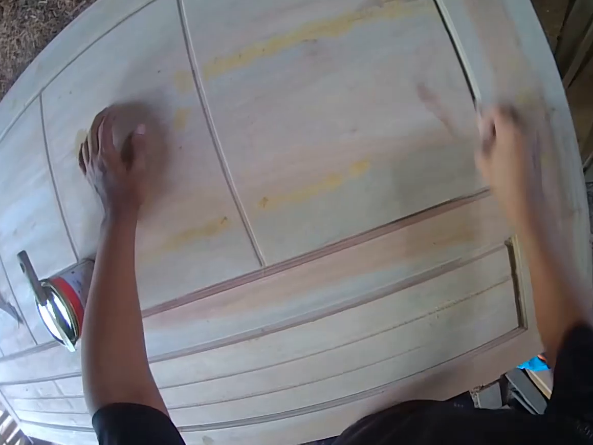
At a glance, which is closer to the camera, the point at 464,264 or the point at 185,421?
the point at 464,264

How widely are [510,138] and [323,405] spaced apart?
1.603ft

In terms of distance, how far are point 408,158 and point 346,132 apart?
0.282ft

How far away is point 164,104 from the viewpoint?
1.279 ft

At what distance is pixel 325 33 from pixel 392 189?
227 mm

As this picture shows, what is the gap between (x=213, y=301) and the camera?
43.7 cm

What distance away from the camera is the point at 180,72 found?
1.251 feet

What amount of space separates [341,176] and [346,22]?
0.211m

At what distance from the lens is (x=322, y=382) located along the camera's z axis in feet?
1.502

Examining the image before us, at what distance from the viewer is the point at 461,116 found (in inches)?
13.96

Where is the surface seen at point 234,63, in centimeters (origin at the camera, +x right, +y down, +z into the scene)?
(-9.1, -20.8, 37.5)

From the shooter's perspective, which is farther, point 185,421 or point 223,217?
point 185,421

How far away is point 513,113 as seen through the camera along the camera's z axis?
0.939 ft

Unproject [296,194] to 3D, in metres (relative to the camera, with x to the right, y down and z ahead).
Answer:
(0.000, -0.035, 0.403)

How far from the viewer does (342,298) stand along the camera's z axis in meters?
0.425

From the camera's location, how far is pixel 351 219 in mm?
403

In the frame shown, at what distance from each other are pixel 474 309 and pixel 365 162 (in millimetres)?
277

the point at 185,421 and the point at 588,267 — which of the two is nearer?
the point at 588,267

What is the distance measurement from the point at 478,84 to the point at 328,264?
32.3 centimetres

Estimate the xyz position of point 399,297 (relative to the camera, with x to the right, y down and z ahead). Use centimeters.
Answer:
(14.4, 10.8, 42.1)

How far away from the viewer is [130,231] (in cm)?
38.5
